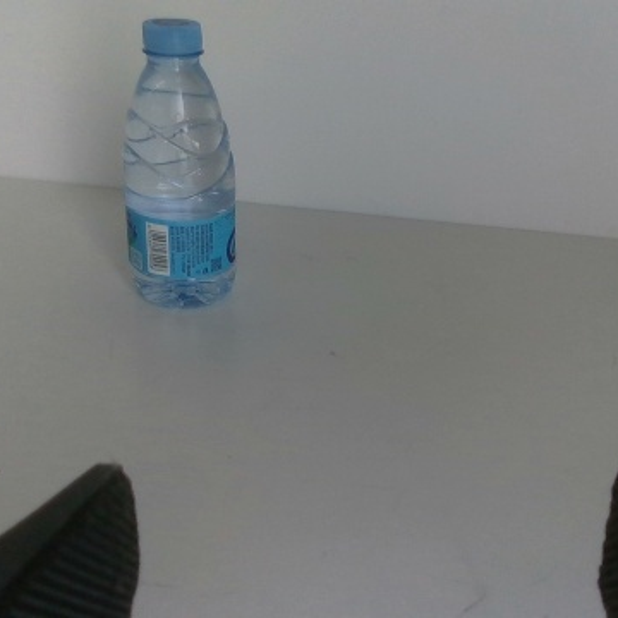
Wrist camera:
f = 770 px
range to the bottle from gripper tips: 37 cm
